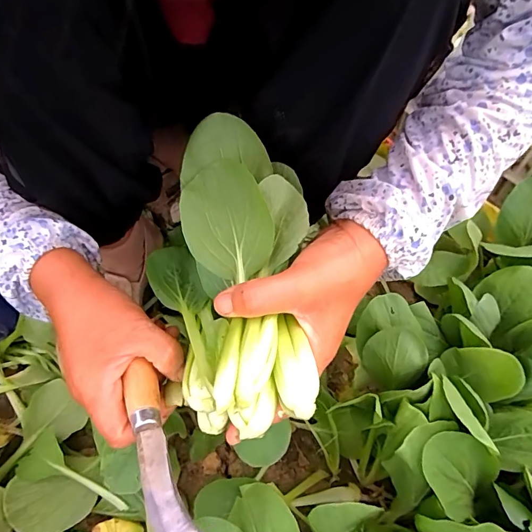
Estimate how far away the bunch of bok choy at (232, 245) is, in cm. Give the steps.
Edge pixels: (218, 112), (240, 439)
Actual span ≈ 21.2 cm
Span in pixels = √((240 - 218)² + (439 - 112)²) = 328 px
Focal length ≈ 410 px
Distance from the camera = focal length × actual span / span in pixels = 410 × 21.2 / 328 = 26.5 cm
